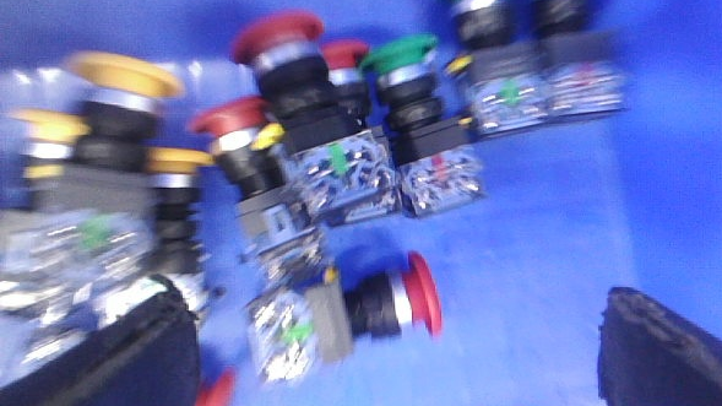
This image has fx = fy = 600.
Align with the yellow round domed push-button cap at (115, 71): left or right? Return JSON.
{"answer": "left"}
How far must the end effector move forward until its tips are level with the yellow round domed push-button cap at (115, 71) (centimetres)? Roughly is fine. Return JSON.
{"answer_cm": 11}
